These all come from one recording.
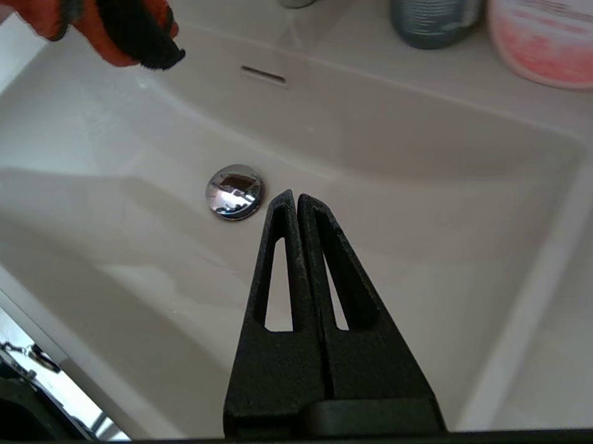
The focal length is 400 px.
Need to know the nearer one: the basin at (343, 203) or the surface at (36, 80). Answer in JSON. {"estimate": "basin at (343, 203)"}
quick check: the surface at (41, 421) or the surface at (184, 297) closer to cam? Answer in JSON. {"estimate": "surface at (41, 421)"}
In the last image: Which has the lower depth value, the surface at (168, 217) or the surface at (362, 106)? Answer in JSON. {"estimate": "surface at (362, 106)"}
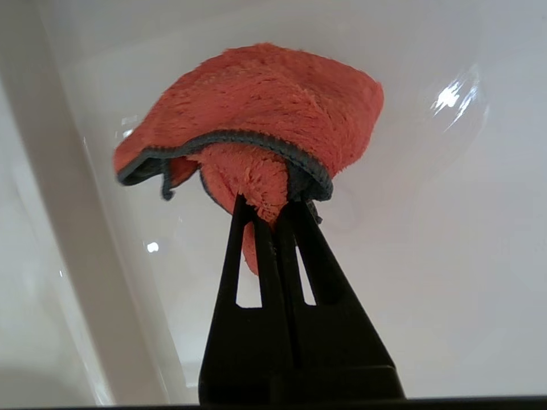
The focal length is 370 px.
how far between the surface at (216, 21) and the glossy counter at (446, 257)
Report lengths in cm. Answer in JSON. {"estimate_cm": 22.2}
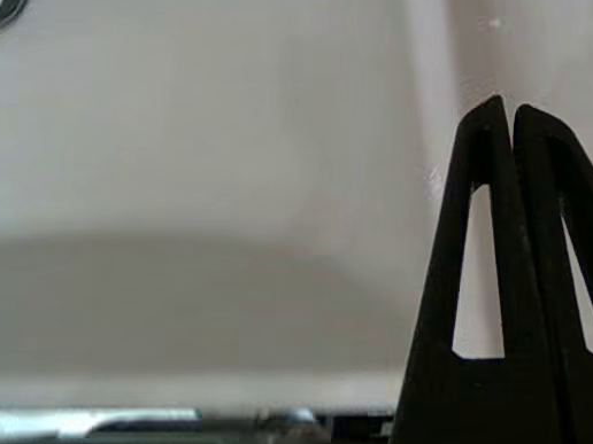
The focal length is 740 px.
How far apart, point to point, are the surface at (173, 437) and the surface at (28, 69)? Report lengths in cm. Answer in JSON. {"estimate_cm": 24.0}
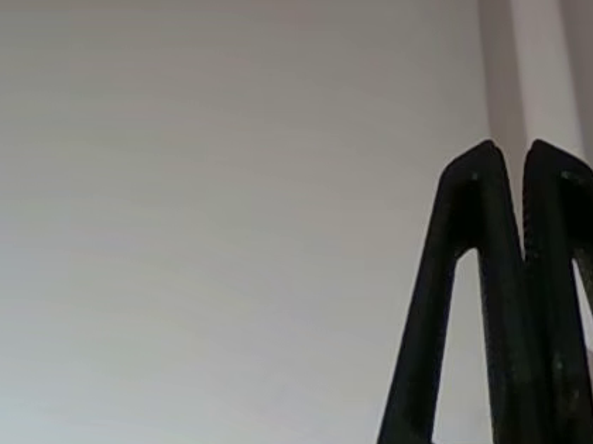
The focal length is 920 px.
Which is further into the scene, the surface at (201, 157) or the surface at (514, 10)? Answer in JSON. {"estimate": "surface at (201, 157)"}
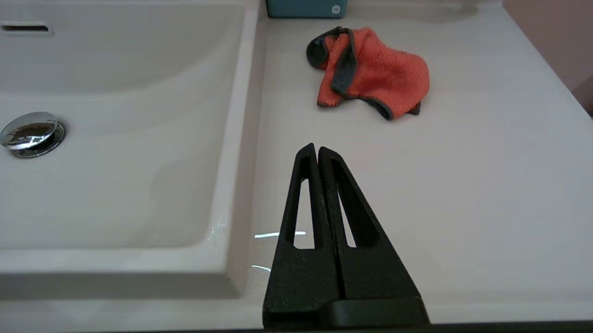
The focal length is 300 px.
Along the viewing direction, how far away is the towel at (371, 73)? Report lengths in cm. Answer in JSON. {"estimate_cm": 31.9}
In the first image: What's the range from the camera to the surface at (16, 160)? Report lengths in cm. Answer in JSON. {"estimate_cm": 49.7}
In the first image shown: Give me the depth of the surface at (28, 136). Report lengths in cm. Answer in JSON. {"estimate_cm": 50.5}
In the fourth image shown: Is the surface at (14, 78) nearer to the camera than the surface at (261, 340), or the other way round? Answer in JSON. {"estimate": "surface at (261, 340)"}
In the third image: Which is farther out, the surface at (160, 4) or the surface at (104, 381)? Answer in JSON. {"estimate": "surface at (160, 4)"}
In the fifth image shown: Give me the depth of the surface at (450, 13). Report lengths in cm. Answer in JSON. {"estimate_cm": 44.8}
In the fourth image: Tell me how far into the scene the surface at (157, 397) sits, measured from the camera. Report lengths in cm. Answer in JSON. {"estimate_cm": 29.8}
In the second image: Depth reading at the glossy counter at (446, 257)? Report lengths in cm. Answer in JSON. {"estimate_cm": 26.4}
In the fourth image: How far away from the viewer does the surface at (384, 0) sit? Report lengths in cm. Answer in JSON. {"estimate_cm": 39.5}
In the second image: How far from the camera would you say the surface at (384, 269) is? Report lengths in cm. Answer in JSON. {"estimate_cm": 27.0}
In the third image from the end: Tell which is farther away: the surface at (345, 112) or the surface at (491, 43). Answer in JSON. {"estimate": "surface at (345, 112)"}
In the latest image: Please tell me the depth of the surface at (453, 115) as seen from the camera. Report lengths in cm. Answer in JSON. {"estimate_cm": 33.6}
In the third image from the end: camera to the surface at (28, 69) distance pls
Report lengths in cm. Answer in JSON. {"estimate_cm": 48.6}
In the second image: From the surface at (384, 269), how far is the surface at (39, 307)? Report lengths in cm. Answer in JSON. {"estimate_cm": 32.8}
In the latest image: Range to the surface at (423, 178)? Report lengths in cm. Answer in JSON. {"estimate_cm": 29.1}
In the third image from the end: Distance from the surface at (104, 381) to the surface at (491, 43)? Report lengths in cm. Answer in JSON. {"estimate_cm": 22.4}
